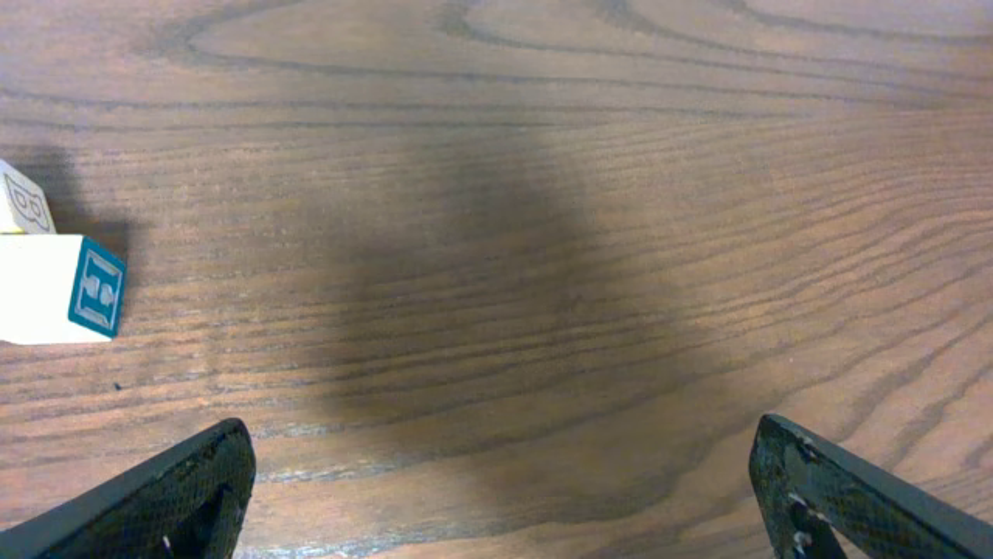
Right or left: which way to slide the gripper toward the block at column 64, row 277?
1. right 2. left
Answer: 2.
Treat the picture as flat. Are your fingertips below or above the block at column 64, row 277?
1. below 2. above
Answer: 1.
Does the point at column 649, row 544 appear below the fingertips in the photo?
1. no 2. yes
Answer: 2.
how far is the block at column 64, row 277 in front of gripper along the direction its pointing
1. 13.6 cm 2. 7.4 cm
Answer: 2.
